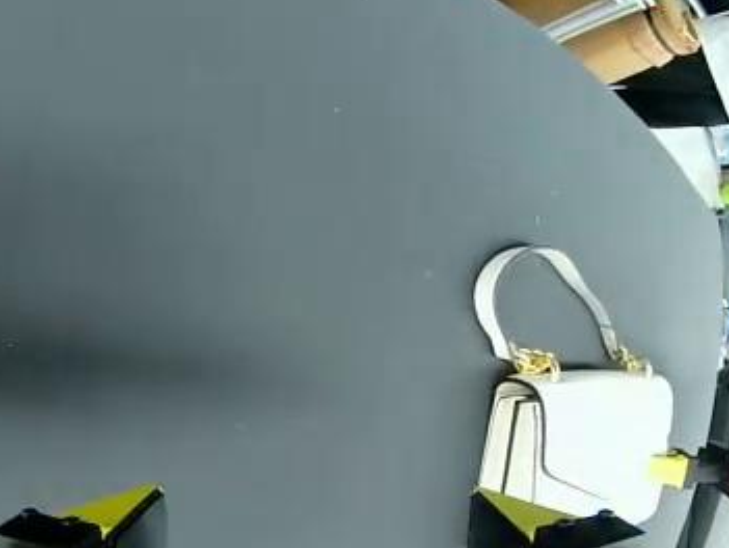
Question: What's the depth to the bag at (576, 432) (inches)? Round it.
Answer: 10

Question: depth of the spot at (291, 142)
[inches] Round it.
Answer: 9

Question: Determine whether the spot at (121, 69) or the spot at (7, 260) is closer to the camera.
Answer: spot at (7, 260)

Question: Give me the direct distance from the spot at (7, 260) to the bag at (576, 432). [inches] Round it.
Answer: 13

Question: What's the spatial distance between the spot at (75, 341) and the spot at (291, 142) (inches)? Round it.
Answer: 6

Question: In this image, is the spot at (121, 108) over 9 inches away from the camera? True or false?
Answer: false

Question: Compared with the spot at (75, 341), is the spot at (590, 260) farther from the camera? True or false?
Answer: true

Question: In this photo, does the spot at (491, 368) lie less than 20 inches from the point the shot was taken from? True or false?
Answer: true

